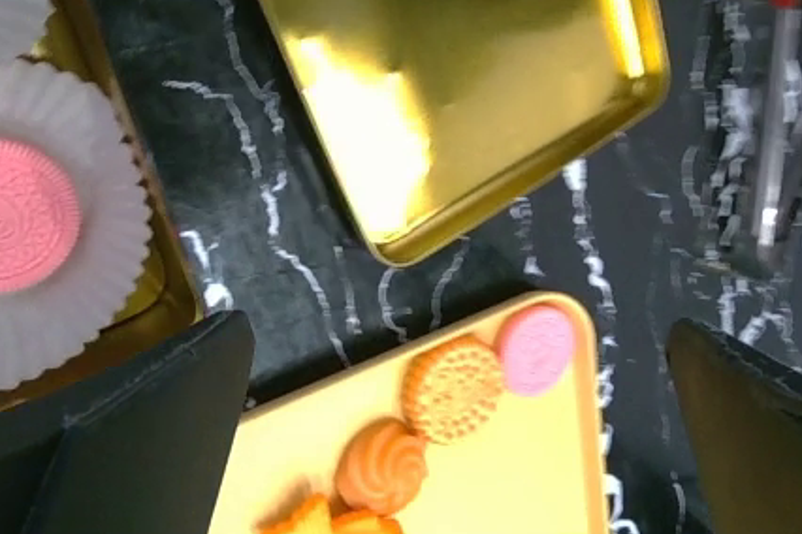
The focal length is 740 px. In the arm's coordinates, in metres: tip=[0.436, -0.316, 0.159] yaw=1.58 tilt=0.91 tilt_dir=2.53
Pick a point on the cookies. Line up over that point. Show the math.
Cookies: at (383, 467)
Where the gripper would land: (228, 236)
Error right in the image: about 0.054 m
Error up in the image: about -0.098 m
Image right, in the arm's axes = (cos(yaw), sin(yaw)) = (cos(1.58), sin(1.58)) = (-0.009, 1.000)
Image up, in the arm's axes = (-sin(yaw), cos(yaw)) = (-1.000, -0.009)
Move = error right * image right + error up * image up = 0.054 * (-0.009, 1.000) + (-0.098) * (-1.000, -0.009) = (0.098, 0.055) m
Goal = tip + move = (0.436, -0.316) + (0.098, 0.055) = (0.534, -0.261) m
Distance to move = sqrt(0.098^2 + 0.055^2) = 0.112 m
Lined up already (within 0.02 m)? 0.112 >= 0.02, so no
